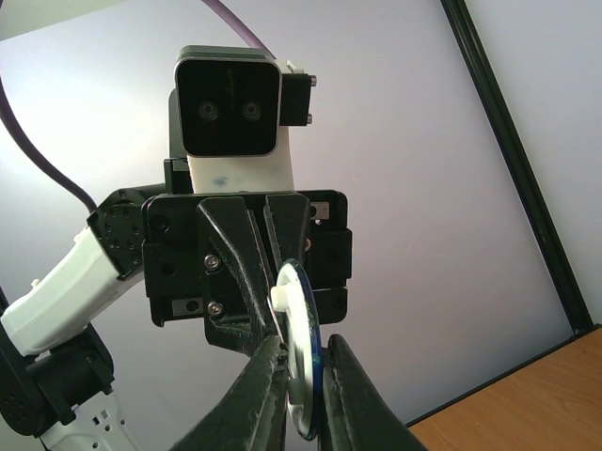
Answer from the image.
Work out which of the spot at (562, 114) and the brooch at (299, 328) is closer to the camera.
brooch at (299, 328)
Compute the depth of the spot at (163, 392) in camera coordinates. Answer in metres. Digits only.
0.67
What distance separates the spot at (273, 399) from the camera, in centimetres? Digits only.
7
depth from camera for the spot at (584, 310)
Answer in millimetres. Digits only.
764
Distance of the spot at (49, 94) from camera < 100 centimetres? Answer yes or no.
Yes.
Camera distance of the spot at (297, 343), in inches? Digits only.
3
